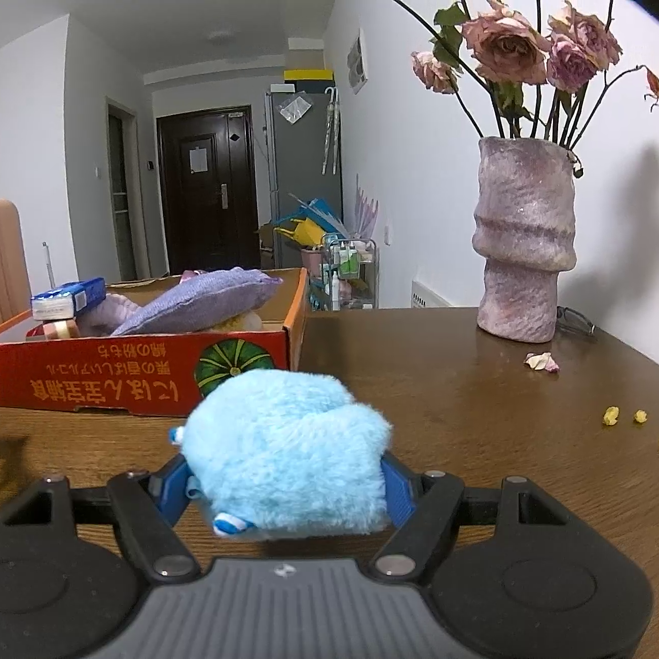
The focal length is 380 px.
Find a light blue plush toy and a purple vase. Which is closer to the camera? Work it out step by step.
Light blue plush toy: at (286, 451), depth ~ 11.7 cm
Purple vase: at (521, 239), depth ~ 34.0 cm
Comparison: 11.7 < 34.0
Closer to the camera: light blue plush toy
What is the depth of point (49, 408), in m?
0.298
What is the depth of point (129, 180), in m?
3.435
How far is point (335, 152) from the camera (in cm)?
256.9
